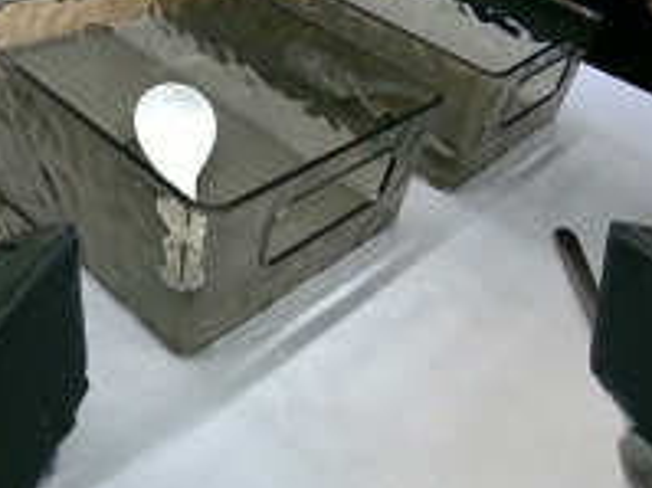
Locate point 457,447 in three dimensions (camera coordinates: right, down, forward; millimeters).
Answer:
(49, 76, 274)

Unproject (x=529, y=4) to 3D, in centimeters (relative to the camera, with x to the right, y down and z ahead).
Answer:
(13.8, -16.4, 48.6)

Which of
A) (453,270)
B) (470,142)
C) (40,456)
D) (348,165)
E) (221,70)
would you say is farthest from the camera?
(221,70)

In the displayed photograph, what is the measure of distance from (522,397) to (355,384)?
71 millimetres

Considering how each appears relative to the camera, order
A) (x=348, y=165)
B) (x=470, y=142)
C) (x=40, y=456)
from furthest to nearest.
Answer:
(x=470, y=142)
(x=348, y=165)
(x=40, y=456)

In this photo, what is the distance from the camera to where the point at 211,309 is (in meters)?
0.265

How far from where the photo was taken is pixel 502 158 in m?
0.449

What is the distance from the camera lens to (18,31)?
0.424 metres

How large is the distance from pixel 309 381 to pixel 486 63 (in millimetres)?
321

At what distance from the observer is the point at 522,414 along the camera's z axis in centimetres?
29.4

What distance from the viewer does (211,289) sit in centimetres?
25.6

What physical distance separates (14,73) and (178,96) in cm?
11.3

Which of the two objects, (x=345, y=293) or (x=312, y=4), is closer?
(x=345, y=293)

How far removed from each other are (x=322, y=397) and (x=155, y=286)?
0.077 meters

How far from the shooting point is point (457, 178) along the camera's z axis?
0.402 metres

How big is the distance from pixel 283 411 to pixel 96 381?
0.230 feet

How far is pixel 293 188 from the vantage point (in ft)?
0.842

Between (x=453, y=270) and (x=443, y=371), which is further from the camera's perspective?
(x=453, y=270)

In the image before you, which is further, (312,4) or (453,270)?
(312,4)

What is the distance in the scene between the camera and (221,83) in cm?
42.1

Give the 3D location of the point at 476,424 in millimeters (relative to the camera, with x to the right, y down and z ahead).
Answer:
(58, 70, 285)

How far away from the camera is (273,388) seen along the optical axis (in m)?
0.275

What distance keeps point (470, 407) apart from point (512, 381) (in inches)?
1.10
